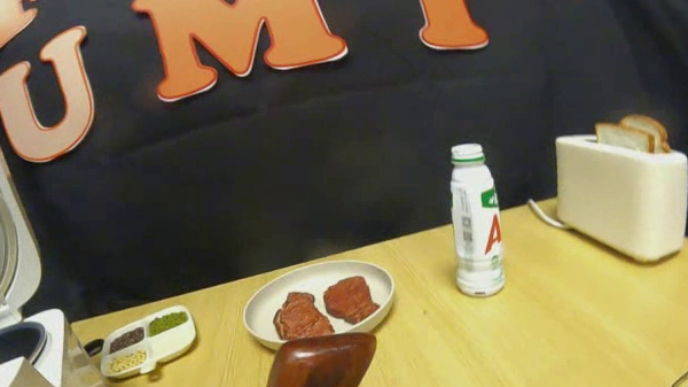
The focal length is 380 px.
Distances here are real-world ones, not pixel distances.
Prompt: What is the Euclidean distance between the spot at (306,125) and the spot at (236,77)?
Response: 168 mm.

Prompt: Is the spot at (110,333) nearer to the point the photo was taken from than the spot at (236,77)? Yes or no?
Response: Yes.

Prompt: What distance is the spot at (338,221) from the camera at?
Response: 725 mm.

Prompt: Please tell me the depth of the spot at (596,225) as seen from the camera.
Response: 447 mm.

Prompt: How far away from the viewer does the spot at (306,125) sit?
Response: 675 mm.

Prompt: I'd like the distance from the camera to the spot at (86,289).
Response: 685 mm.

